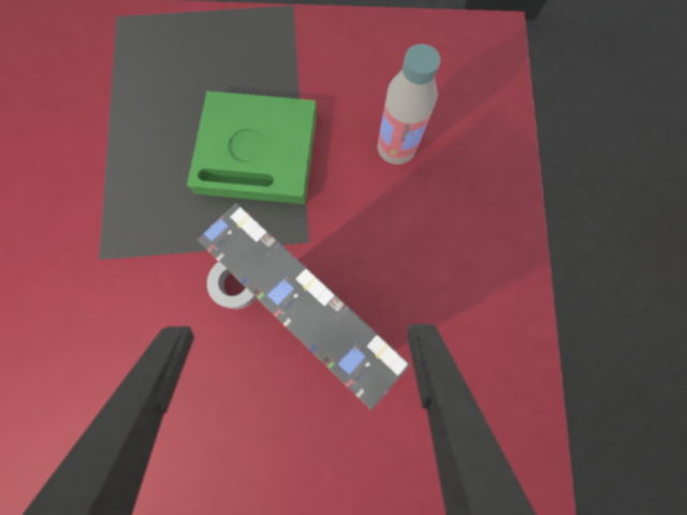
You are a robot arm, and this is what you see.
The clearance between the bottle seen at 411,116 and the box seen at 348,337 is 18 centimetres.
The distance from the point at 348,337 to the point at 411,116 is 24 centimetres.
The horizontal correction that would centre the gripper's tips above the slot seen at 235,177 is 21 centimetres.
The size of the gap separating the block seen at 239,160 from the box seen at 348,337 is 8 centimetres.
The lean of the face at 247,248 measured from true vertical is 90 degrees.
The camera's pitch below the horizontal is 77 degrees.
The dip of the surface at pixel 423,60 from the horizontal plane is 0 degrees.
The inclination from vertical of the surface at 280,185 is 90 degrees.
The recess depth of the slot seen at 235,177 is 2 centimetres.
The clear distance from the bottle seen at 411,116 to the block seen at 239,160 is 8 centimetres.
